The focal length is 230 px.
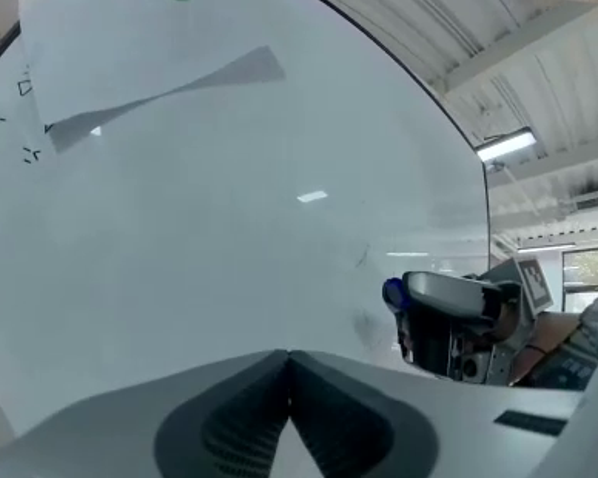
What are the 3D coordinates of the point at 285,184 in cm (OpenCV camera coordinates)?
(-1.6, -6.8, 28.2)

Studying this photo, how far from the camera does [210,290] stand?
0.224m

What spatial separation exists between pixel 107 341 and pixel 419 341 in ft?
1.036

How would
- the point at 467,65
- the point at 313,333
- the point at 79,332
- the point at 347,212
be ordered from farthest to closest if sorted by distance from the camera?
the point at 467,65 > the point at 347,212 > the point at 313,333 > the point at 79,332

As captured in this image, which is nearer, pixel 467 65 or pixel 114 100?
pixel 114 100

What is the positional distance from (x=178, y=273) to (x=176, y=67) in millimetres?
236

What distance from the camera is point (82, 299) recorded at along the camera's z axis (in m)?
0.158

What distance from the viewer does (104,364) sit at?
6.34 inches

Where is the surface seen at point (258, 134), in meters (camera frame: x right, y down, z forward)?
(-0.049, -0.127, 0.265)

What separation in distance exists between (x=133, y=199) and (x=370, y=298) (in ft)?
1.119

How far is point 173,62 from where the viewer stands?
0.208 metres

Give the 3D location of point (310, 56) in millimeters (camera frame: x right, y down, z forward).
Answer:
(23, -305, 326)

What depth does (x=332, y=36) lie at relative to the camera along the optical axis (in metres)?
0.364

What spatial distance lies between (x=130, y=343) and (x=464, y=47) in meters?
2.377

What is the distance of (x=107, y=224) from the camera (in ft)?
0.572

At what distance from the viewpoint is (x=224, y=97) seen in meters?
0.243

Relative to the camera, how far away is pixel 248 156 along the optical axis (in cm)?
25.7

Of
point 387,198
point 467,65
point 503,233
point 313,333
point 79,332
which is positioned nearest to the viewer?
point 79,332

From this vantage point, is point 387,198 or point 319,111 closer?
point 319,111

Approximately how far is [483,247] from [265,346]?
81.2 cm

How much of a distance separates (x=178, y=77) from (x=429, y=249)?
0.530 m

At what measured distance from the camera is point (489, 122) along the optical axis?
189.3cm
